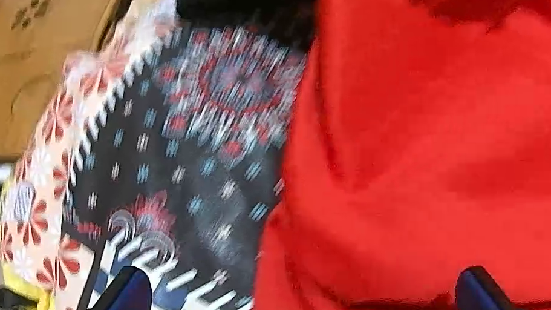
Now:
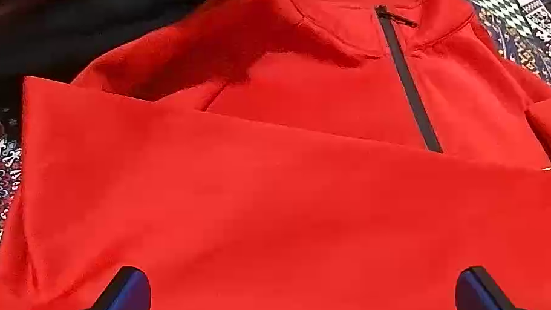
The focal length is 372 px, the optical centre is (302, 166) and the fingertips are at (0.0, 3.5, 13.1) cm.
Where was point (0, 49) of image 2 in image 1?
out of view
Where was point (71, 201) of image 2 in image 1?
[383, 100]
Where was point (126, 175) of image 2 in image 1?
[433, 85]
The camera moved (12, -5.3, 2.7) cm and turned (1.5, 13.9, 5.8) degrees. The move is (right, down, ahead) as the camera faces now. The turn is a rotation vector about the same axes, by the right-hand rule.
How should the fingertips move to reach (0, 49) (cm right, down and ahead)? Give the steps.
Same point in image 1: out of view, so can't triangulate
Estimated depth ≈ 15.9 cm
Right of the camera ≈ -18.0 cm
Down from the camera ≈ -7.0 cm
Offset = (right, down, depth) − fingertips = (-18.0, -7.0, 15.9) − (0.0, 3.5, 13.1) = (-18.0, -10.5, 2.8) cm
Between the fingers? no
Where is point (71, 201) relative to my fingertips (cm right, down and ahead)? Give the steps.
Same point in image 1: (383, 100)
Lens distortion: too large to triangulate
Estimated depth ≈ 17.9 cm
Right of the camera ≈ -12.9 cm
Down from the camera ≈ 1.9 cm
Offset = (right, down, depth) − fingertips = (-12.9, 1.9, 17.9) − (0.0, 3.5, 13.1) = (-12.9, -1.6, 4.8) cm
Between the fingers? no
